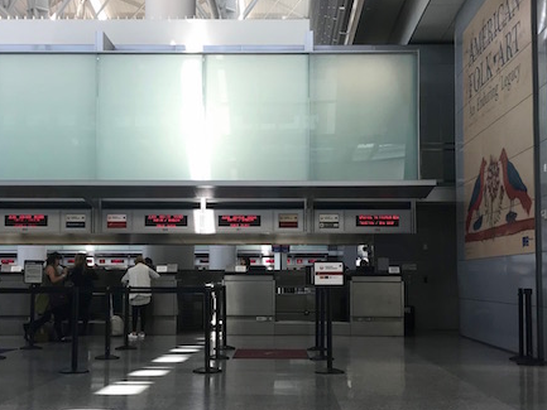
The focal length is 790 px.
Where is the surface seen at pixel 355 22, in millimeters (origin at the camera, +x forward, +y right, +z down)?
(19456, 2021, -4497)

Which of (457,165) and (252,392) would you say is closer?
(252,392)

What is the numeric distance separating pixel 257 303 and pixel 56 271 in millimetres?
4448

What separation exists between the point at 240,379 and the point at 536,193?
5250 millimetres

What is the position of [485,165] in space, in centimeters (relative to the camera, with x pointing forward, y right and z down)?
(1435, 387, -71)

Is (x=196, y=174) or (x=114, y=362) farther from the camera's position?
(x=196, y=174)

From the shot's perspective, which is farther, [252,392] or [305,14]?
[305,14]

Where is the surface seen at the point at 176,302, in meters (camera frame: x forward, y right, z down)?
(17.46, -2.17, 2.17)

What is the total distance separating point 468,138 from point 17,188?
29.4ft

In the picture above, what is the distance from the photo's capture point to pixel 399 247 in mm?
20087

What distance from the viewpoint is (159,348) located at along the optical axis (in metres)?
13.8

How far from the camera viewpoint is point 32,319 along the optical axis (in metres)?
14.0

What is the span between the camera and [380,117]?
15.6m

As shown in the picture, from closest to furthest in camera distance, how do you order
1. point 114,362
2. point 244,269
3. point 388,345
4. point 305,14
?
point 114,362, point 388,345, point 244,269, point 305,14

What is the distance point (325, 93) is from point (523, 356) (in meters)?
6.67

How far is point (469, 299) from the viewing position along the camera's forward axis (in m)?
15.6

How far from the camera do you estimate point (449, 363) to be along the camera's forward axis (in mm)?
11103

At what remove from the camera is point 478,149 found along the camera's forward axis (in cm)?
1495

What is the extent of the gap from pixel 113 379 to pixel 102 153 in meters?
6.92

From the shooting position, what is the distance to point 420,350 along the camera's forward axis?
1351 centimetres

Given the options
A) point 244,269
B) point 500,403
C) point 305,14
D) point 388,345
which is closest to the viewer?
point 500,403

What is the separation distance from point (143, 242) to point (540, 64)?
34.4ft

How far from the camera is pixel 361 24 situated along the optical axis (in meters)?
19.6
